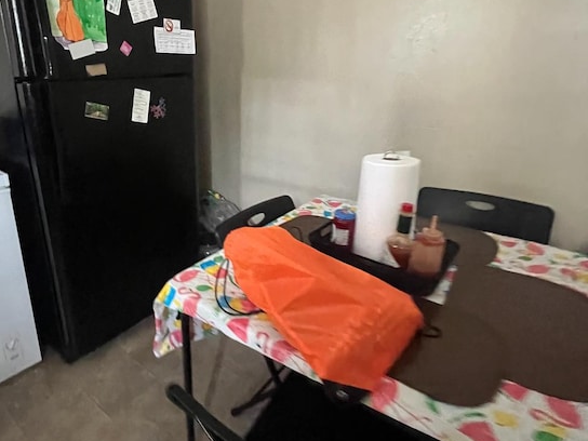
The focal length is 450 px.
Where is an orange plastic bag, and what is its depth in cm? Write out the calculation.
Location: (324, 306)
Endpoints: (227, 237), (396, 358)
Span in pixels = sqrt((396 - 227)**2 + (358 - 237)**2) = 208 px
Actual span ~ 40.1 cm
Depth = focal length * actual span / span in pixels = 450 * 40.1 / 208 = 86.8 cm
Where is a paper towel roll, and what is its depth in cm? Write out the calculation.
Location: (383, 201)
Endpoints: (366, 256), (396, 155)
Span in pixels = sqrt((396 - 366)**2 + (256 - 155)**2) = 105 px
Actual span ~ 25.4 cm
Depth = focal length * actual span / span in pixels = 450 * 25.4 / 105 = 108.9 cm
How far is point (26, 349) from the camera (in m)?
1.741
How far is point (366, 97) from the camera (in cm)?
183.3
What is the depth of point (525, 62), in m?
1.472
